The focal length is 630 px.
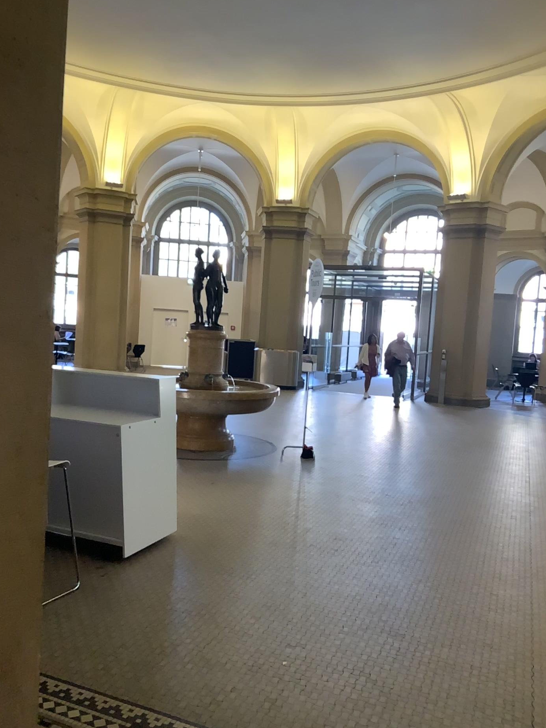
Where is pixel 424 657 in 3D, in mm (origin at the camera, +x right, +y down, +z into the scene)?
(742, 1439, 3106)

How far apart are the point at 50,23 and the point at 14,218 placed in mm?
521

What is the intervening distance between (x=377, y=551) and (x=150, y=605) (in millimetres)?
1744

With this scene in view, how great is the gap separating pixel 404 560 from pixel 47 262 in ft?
11.6

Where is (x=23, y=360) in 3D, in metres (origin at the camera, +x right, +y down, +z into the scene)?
(-0.63, -0.01, 1.58)

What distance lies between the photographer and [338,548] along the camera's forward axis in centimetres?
450

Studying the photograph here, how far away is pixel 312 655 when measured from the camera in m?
3.06

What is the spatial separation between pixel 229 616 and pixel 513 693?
142cm

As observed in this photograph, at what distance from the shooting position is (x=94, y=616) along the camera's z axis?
331 centimetres

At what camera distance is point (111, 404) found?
4.75 meters

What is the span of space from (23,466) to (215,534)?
321 cm

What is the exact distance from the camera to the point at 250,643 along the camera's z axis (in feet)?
10.2

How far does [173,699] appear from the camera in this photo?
8.69 ft

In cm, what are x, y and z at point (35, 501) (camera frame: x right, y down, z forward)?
(-62, 36, 164)

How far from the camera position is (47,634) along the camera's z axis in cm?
308

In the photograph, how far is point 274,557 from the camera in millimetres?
4263

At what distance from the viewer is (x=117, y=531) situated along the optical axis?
13.5 feet

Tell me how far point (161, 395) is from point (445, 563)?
92.9 inches
